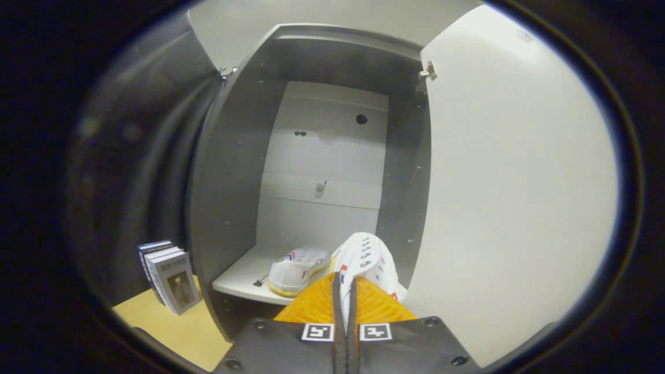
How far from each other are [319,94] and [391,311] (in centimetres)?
64.9

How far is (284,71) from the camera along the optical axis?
1.539 feet

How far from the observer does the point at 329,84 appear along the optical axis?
22.17 inches

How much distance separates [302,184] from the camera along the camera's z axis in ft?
1.70

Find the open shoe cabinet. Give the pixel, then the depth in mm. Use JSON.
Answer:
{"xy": [235, 172], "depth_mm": 331}

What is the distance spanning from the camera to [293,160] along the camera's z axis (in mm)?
525

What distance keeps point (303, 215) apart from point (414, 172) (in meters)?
0.32

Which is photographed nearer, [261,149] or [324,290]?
[324,290]

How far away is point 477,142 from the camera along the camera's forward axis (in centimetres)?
17.9

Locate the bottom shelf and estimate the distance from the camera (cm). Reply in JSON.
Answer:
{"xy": [241, 280], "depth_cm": 26.6}

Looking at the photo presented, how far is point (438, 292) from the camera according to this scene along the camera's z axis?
19.5 cm

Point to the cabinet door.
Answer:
[509,172]

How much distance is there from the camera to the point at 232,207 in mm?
333

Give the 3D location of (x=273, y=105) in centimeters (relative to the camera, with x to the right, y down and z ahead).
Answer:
(-17.3, -26.9, 48.3)

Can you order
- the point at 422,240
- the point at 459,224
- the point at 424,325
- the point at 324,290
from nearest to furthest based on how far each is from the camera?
1. the point at 424,325
2. the point at 324,290
3. the point at 459,224
4. the point at 422,240

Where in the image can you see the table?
[175,328]

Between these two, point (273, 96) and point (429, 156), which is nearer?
point (429, 156)

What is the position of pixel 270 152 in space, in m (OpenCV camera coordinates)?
(-0.179, -0.117, 0.521)

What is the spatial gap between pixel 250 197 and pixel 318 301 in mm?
389

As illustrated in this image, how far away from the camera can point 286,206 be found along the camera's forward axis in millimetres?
510

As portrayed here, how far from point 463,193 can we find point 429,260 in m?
0.13
